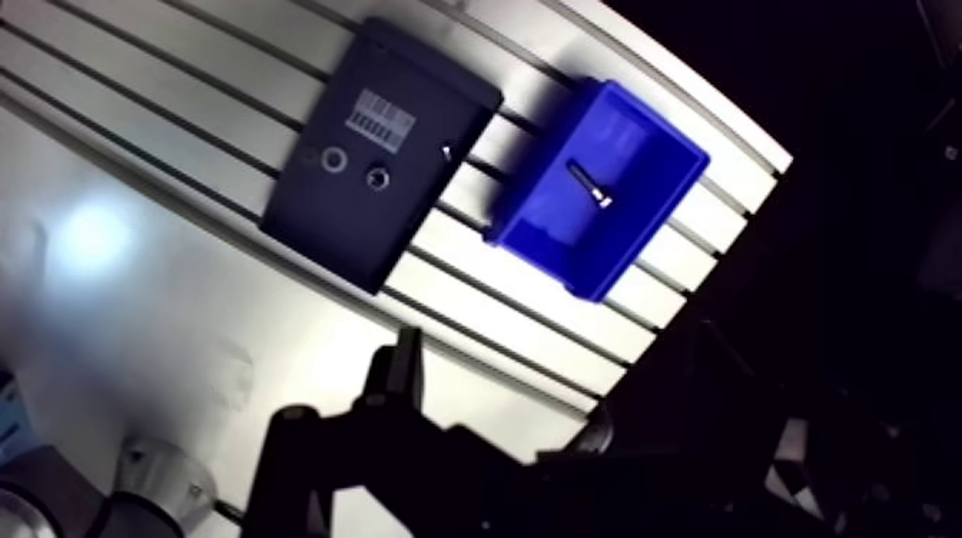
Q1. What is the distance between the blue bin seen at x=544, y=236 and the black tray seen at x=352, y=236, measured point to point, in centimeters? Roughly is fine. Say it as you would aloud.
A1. Seventeen centimetres

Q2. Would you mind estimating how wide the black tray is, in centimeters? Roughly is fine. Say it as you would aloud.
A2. Thirteen centimetres

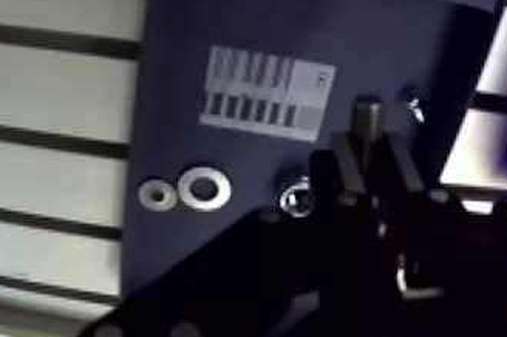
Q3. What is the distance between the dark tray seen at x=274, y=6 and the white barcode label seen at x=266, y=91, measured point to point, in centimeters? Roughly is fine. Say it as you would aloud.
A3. Four centimetres

